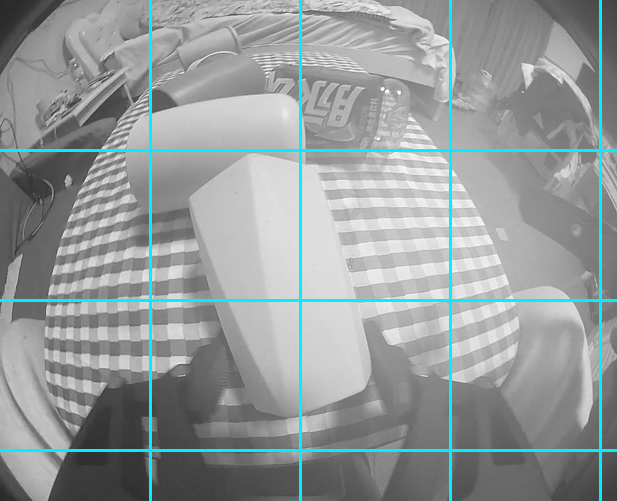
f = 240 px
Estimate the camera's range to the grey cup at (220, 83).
151mm

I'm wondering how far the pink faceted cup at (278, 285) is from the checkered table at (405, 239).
110mm

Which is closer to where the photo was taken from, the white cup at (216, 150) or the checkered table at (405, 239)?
the white cup

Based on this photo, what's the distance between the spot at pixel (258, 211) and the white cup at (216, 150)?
58mm

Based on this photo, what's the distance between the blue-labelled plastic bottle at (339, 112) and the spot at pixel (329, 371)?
164mm

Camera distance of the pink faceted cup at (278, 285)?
79mm

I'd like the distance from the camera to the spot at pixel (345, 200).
163mm

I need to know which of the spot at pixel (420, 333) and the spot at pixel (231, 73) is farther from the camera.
the spot at pixel (231, 73)

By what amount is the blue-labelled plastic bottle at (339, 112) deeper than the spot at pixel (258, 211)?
65mm

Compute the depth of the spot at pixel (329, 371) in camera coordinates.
79mm

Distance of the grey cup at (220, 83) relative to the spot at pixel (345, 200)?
148mm

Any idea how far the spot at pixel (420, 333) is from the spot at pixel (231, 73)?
252mm

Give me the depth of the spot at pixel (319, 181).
102mm

